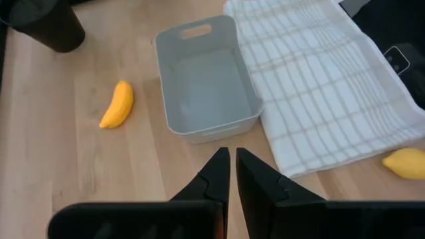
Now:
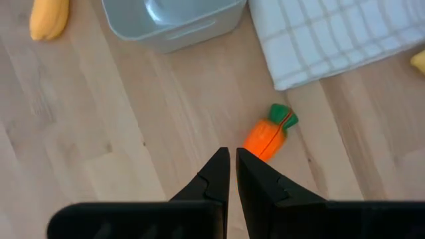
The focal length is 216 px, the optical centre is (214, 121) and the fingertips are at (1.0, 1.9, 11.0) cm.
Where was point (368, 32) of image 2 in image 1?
[347, 140]
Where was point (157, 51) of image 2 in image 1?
[191, 142]
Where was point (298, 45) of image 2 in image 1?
[297, 145]
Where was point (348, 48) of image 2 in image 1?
[334, 150]
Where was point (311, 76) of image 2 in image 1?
[309, 169]
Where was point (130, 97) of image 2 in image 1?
[163, 174]
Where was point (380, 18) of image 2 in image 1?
[354, 132]
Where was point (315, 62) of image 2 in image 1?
[310, 159]
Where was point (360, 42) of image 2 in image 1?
[343, 146]
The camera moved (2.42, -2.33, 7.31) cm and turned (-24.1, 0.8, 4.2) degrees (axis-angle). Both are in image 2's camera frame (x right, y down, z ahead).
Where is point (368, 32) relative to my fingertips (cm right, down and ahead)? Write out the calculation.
In image 1: (347, 140)
Lens distortion: small
Without the rotation = (347, 140) rotated by (24.1, -0.8, -4.2) degrees = (349, 36)
Shift in x = 349 - 368 = -19 px
Pixels from centre = 349 - 214 = 135 px
Depth = (focal length * move right - pixels from centre * move ahead) / shift = (216 * 2.42 - 135 * 7.31) / (-19) = (522.72 - 986.85) / (-19) = -464.13 / (-19) = 24.4 cm
Right of the camera ~ 17.7 cm
Down from the camera ~ -10.2 cm
From the fingertips = (right, down, depth) - fingertips = (17.7, -10.2, 24.4) - (1.0, 1.9, 11.0) = (16.7, -12.1, 13.4) cm
Would closing now pinch that exact spot? no
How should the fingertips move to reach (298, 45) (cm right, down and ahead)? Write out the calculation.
In image 1: (297, 145)
Lens distortion: small
Without the rotation = (297, 145) rotated by (24.1, -0.8, -4.2) degrees = (296, 45)
Shift in x = 296 - 298 = -2 px, too small to triangulate
Depth by eye ~ 24.0 cm
Right of the camera ~ 9.5 cm
Down from the camera ~ -8.5 cm
From the fingertips = (right, down, depth) - fingertips = (9.5, -8.5, 24.0) - (1.0, 1.9, 11.0) = (8.5, -10.4, 13.0) cm
Would closing now pinch that exact spot? no
